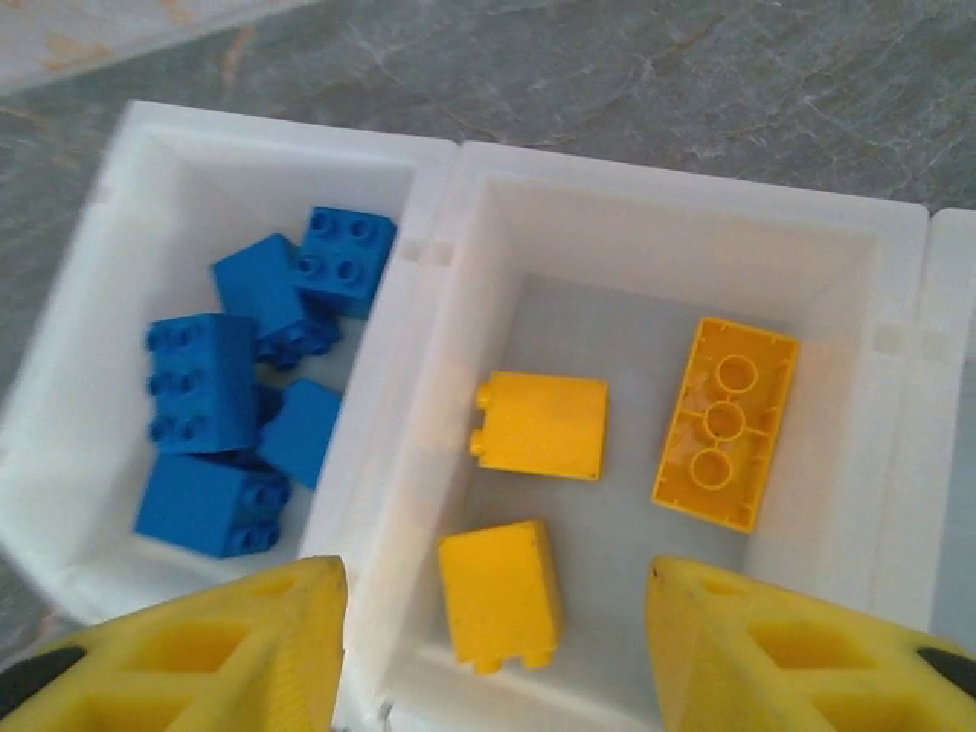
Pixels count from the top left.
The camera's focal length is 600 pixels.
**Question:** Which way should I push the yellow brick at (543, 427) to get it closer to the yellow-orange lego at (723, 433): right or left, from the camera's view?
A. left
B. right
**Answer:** B

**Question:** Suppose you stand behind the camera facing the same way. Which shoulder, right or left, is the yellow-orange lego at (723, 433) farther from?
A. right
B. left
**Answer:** B

